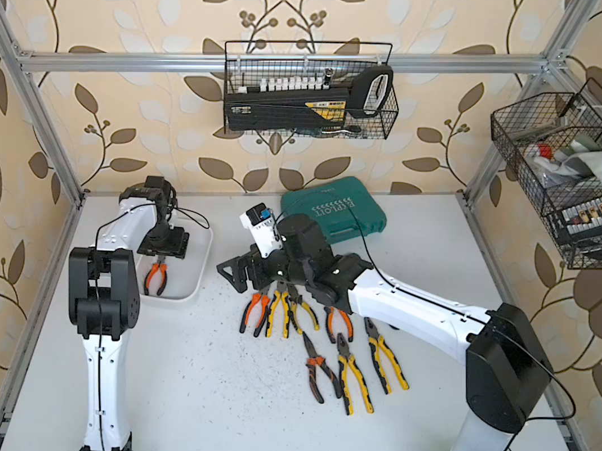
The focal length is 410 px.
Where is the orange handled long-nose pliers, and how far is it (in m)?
(313, 361), 0.903 m
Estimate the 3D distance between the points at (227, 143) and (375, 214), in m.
0.445
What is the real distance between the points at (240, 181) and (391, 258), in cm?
48.0
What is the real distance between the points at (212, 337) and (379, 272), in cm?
47.5
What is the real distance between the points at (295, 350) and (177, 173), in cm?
60.9
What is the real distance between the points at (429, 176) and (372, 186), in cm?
16.6
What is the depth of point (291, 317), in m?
0.964
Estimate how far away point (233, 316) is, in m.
0.981
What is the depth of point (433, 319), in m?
0.527
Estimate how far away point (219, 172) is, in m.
1.208
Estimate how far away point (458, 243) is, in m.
1.131
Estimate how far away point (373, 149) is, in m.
1.143
